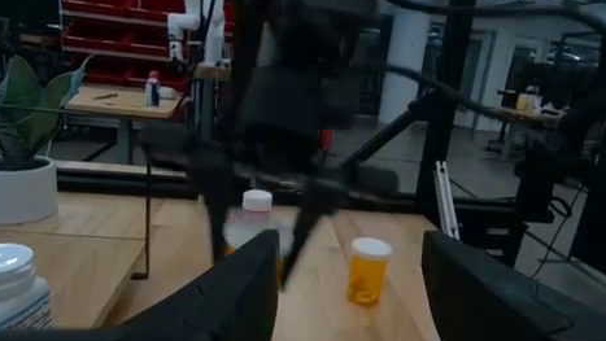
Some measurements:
Is pixel (x=371, y=287) or pixel (x=300, y=227) the nearer one?
pixel (x=300, y=227)
Looking at this photo, is pixel (x=174, y=270) or pixel (x=334, y=180) farther from where the picture was taken?
pixel (x=174, y=270)
I'd like the distance from the camera to pixel (x=326, y=202). Measure in centimetres.
29.3 cm
